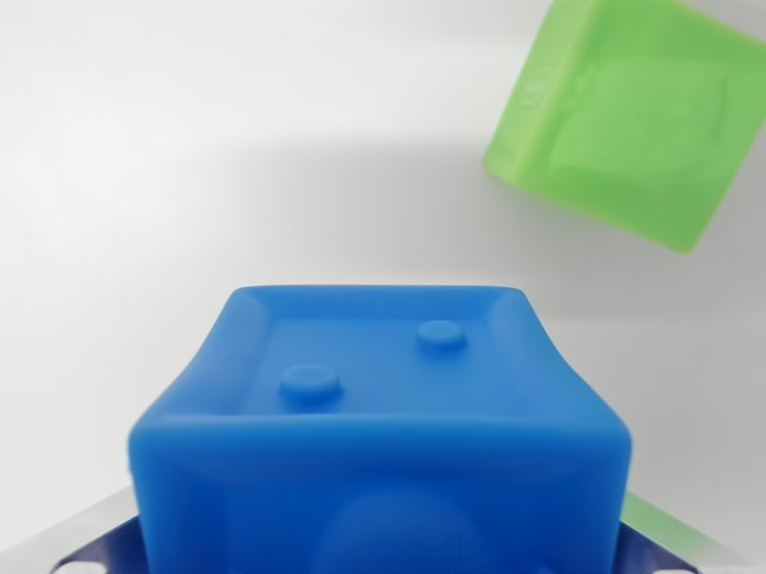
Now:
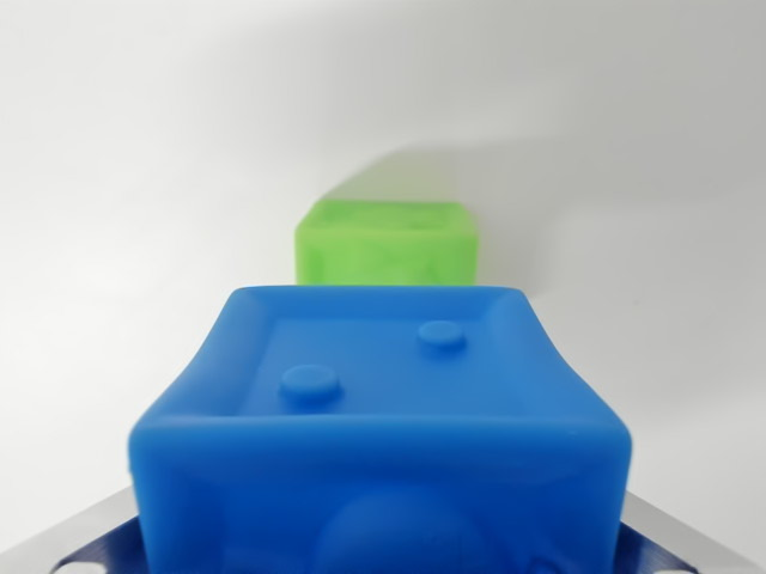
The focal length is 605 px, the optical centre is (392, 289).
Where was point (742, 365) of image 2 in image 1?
out of view
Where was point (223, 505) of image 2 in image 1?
on the gripper
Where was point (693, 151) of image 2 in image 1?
out of view
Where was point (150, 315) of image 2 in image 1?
[304, 64]
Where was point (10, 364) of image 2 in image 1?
[114, 61]
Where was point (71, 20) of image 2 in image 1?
out of view
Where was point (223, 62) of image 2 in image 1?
out of view
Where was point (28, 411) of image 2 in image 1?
[110, 128]
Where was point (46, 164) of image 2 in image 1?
out of view
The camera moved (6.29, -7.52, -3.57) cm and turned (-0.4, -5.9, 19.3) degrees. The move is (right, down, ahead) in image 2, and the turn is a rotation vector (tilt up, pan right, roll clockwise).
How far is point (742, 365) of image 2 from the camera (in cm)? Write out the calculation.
In image 1: out of view, so can't triangulate
Estimated depth ≈ 24.3 cm
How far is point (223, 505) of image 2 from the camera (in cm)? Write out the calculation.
In image 1: it moves with the camera, so can't triangulate
Estimated depth ≈ 7.1 cm
